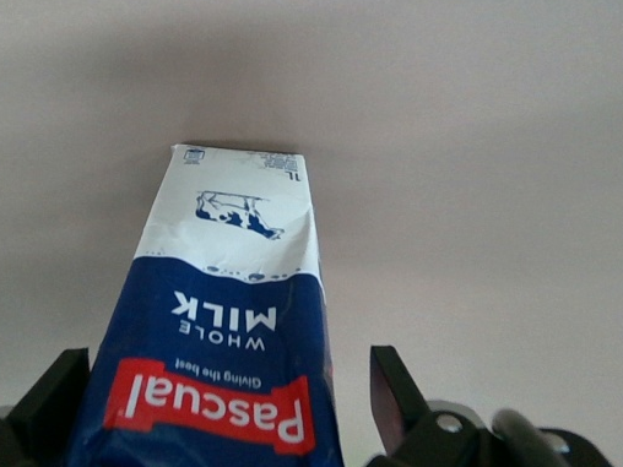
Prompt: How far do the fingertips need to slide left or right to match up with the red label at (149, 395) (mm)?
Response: It comes to 18 mm to the left.

